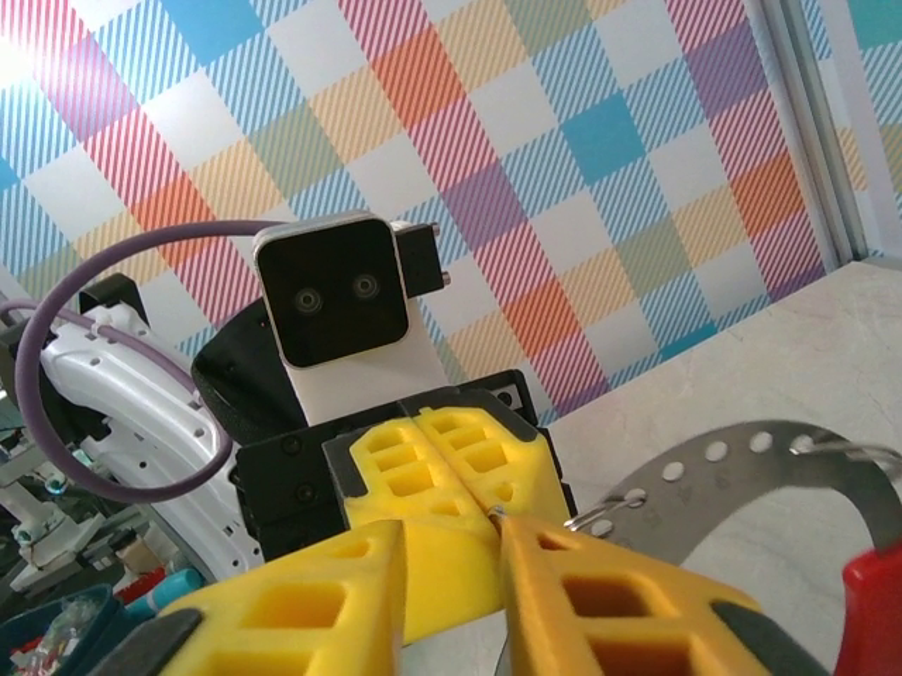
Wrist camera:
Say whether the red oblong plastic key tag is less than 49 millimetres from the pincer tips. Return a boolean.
false

